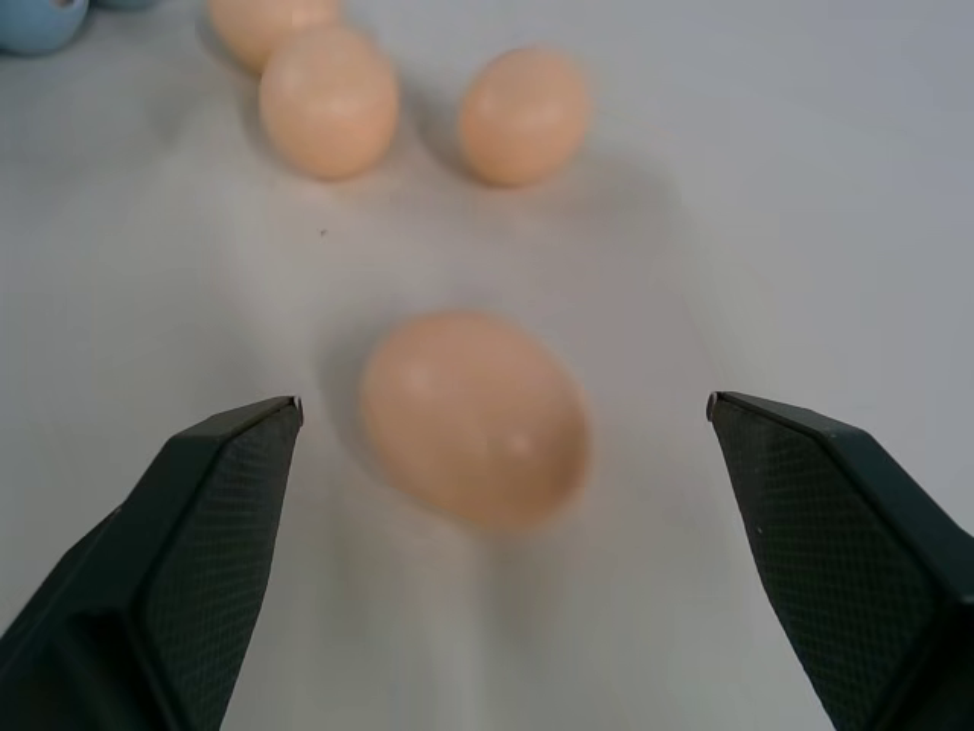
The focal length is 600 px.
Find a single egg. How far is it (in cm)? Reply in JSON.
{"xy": [475, 416], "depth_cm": 10.4}
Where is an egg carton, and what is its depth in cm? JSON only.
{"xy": [38, 23], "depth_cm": 16.8}
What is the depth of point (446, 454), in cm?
10.4
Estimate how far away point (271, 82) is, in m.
0.147
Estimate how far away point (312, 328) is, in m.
0.135
